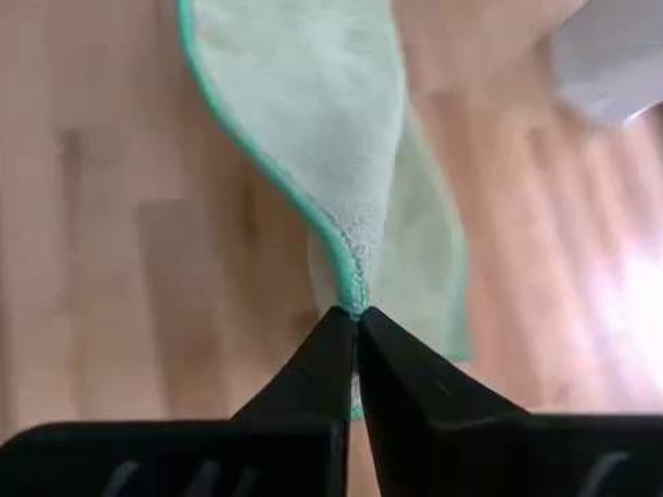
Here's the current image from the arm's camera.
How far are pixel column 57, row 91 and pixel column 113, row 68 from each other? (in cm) 4.5 cm
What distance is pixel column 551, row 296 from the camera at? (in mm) 398 mm
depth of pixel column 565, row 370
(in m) 0.387 m
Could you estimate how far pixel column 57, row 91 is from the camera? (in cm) 32.1 cm
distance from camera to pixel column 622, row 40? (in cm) 37.4 cm
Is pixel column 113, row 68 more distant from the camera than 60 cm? no
